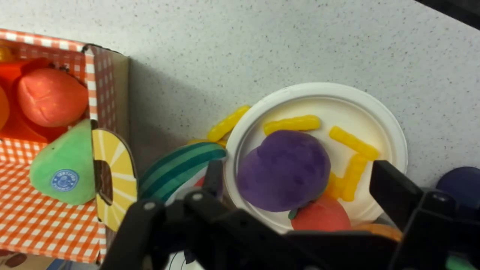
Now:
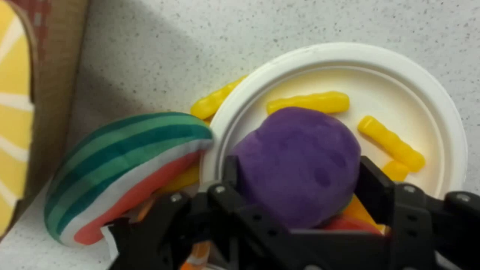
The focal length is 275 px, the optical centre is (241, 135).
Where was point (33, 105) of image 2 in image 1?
[136, 179]
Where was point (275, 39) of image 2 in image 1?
[255, 80]
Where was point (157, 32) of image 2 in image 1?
[176, 89]
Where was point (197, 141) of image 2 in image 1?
[217, 160]
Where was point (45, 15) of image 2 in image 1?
[116, 111]
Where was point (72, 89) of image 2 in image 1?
[129, 135]
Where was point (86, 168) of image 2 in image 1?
[154, 189]
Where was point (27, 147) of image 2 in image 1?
[137, 196]
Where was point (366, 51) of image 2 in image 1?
[316, 83]
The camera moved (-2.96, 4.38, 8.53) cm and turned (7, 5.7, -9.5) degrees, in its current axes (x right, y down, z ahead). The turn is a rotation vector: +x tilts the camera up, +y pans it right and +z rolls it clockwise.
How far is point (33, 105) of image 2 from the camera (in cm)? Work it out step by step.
Match in image 1: (136, 179)
Lens distortion: small
With the camera's turn undone = (136, 179) rotated by (-7, -5.7, 9.5) degrees = (91, 195)
Parallax in y = 195 − 105 = 90 px
Pixels from centre = 195 − 135 = 60 px
Depth = (focal length × move down − pixels from centre × move ahead) / parallax = (275 × 4.38 − 60 × 8.53) / 90 = (1204.5 − 511.8) / 90 = 692.7 / 90 = 7.7 cm
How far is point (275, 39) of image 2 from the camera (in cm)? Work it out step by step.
Match in image 1: (255, 80)
Lens distortion: small
With the camera's turn undone = (255, 80) rotated by (-7, -5.7, 9.5) degrees = (234, 115)
Parallax in y = 115 − 39 = 76 px
Pixels from centre = 115 − 135 = -20 px
Depth = (focal length × move down − pixels from centre × move ahead) / parallax = (275 × 4.38 − (-20) × 8.53) / 76 = (1204.5 − (-170.6)) / 76 = 1375.1 / 76 = 18.1 cm
